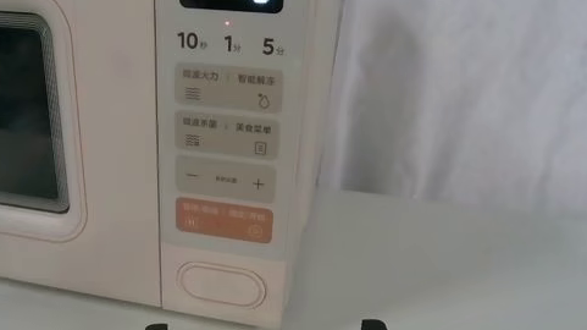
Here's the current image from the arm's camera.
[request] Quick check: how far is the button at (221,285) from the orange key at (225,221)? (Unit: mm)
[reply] 46
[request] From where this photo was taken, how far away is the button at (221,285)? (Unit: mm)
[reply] 304
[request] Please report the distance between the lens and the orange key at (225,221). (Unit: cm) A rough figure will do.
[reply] 28
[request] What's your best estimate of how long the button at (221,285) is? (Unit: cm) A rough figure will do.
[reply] 6
